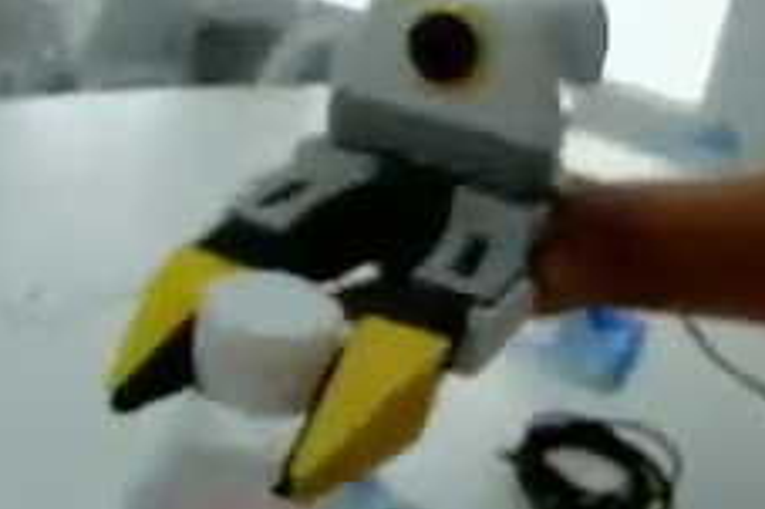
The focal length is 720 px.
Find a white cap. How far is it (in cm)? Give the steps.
Pixel: (264, 328)
Edge pixels: (195, 319), (329, 364)
Apparent size = sqrt((329 - 195)**2 + (364 - 319)**2) = 141 px
True size ~ 2.9 cm
Distance from the camera = focal length * true size / apparent size = 720 * 2.9 / 141 = 14.8 cm
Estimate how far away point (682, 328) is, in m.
0.71
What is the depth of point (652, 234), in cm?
29.5
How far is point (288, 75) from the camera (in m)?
1.63
